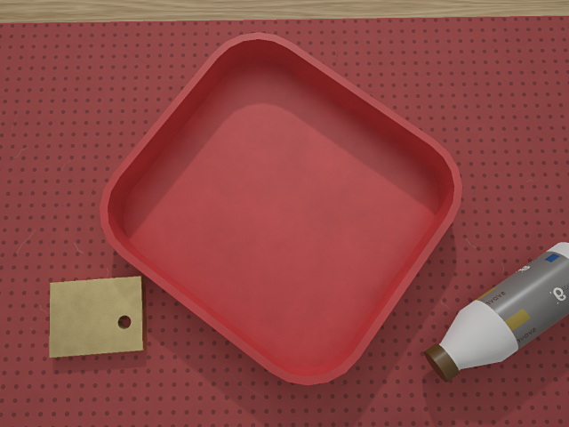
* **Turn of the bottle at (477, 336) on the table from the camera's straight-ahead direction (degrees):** 58
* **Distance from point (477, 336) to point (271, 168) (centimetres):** 23.8
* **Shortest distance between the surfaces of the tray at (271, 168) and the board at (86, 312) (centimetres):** 0.8
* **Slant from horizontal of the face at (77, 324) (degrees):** 0
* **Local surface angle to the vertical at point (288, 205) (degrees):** 90
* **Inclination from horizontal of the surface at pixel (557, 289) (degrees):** 6
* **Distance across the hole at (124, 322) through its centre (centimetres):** 1.2
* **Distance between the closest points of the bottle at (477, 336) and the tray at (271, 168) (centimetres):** 4.7
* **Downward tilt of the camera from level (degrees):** 80
